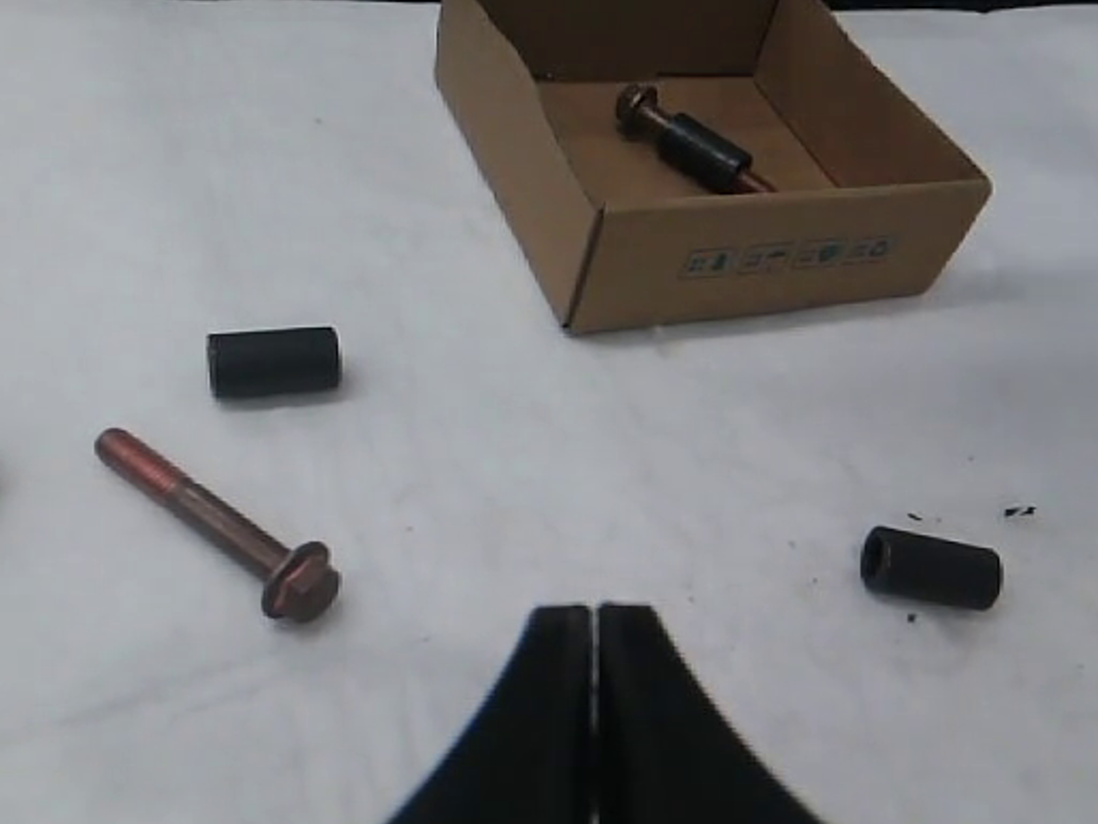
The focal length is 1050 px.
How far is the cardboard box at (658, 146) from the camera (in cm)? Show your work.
Actual span ≈ 17.6 cm
Endpoints: (467, 141), (966, 156)
Span in pixels = √((966 − 467)² + (156 − 141)²) = 499 px
Distance = focal length × actual span ÷ span in pixels = 1050 × 17.6 ÷ 499 = 37.0 cm
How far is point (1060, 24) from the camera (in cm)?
58.2
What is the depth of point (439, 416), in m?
0.29
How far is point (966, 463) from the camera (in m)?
0.33
